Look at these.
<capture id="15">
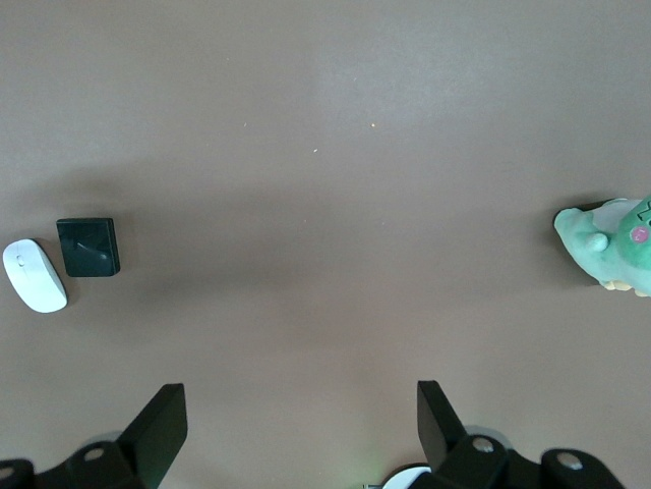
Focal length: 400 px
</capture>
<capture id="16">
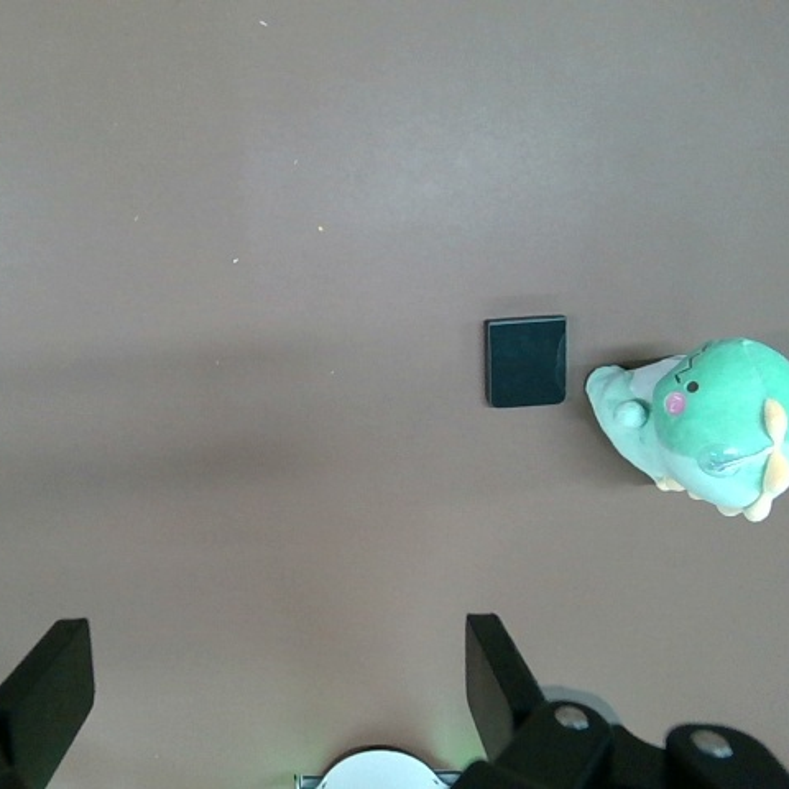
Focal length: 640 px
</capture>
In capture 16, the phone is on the right.
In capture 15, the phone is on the left.
